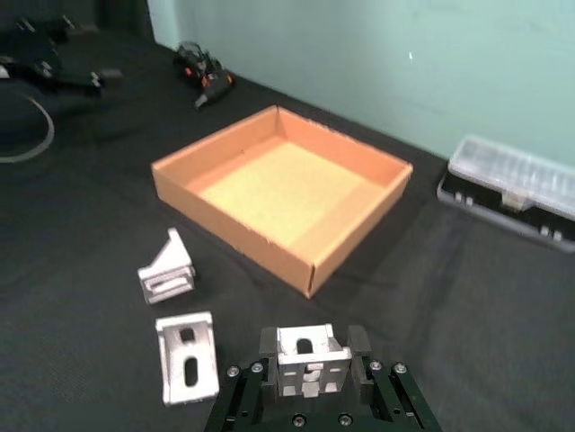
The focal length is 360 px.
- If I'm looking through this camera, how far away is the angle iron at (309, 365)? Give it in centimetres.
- 14.7 centimetres
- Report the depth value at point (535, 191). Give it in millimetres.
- 372 millimetres
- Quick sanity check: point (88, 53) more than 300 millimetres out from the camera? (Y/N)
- Y
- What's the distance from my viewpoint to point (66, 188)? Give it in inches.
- 14.9 inches
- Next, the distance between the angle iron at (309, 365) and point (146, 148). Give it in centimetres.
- 38.6 centimetres
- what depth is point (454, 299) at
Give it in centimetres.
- 31.6 centimetres
